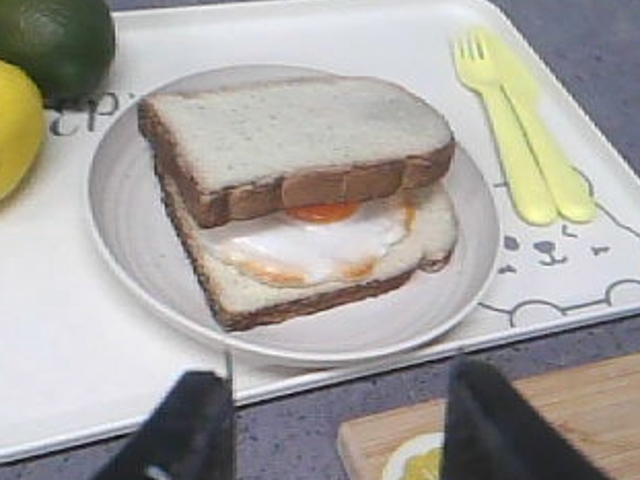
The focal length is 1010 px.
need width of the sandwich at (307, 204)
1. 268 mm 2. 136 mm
2. 136 mm
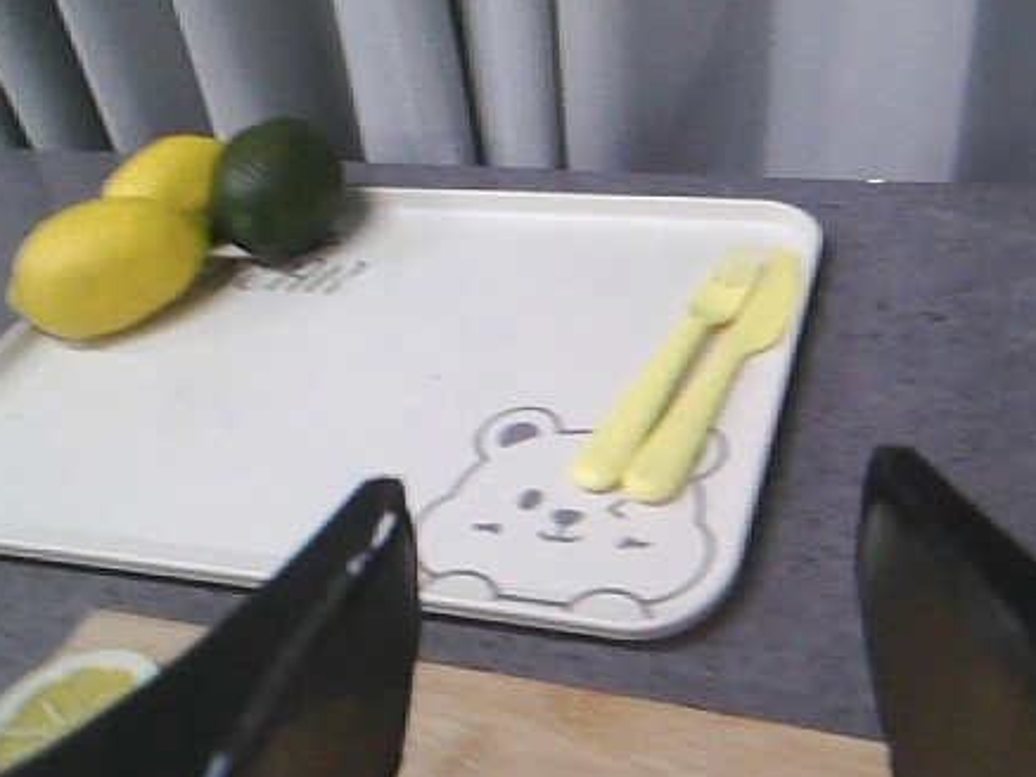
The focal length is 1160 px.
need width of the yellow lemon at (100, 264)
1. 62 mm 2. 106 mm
1. 62 mm
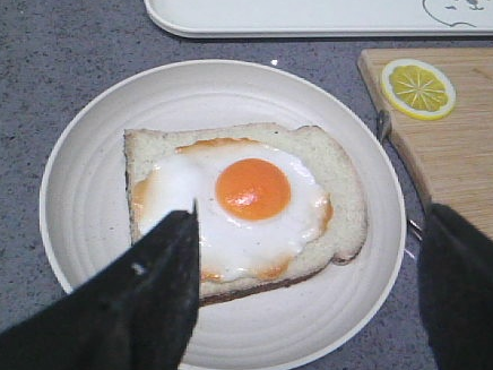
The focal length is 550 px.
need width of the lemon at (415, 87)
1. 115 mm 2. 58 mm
2. 58 mm
